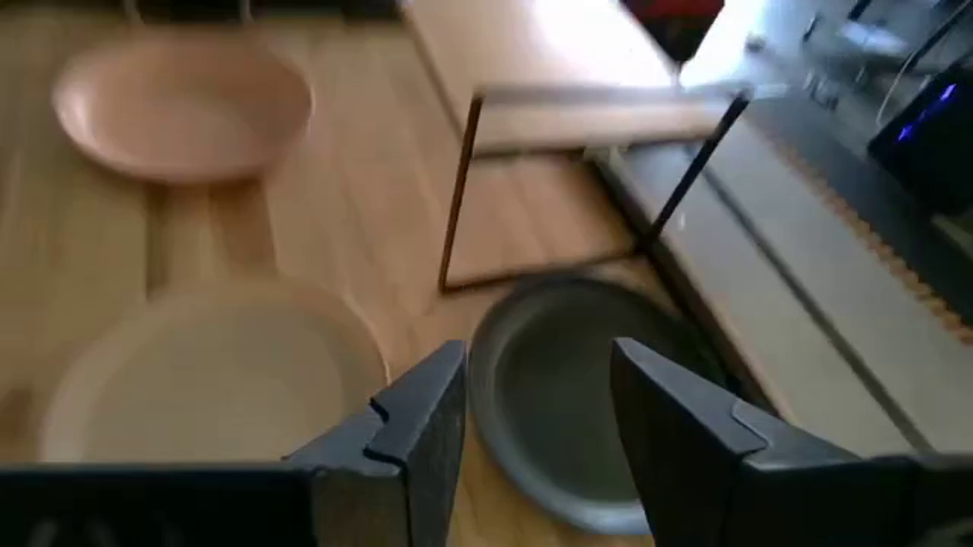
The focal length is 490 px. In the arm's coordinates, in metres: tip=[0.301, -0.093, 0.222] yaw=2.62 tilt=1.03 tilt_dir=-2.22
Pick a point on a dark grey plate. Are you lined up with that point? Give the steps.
Dark grey plate: pixel (586, 397)
Going straight down, the gripper lands at: (430, 543)
Offset right in the picture ≈ 0.109 m
Offset up in the picture ≈ 0.102 m
Picture right, in the arm's axes = (cos(yaw), sin(yaw)) = (cos(2.62), sin(2.62)) = (-0.867, 0.498)
Picture up, in the arm's axes = (-sin(yaw), cos(yaw)) = (-0.498, -0.867)
Move = offset right × picture right + offset up × picture up = 0.109 × (-0.867, 0.498) + 0.102 × (-0.498, -0.867) = (-0.145, -0.034) m
New position = tip + move = (0.301, -0.093) + (-0.145, -0.034) = (0.156, -0.127) m
Distance to move = √((-0.145)² + (-0.034)²) = 0.149 m
Lined up (within 0.02 m)? 0.149 ≥ 0.02, so no
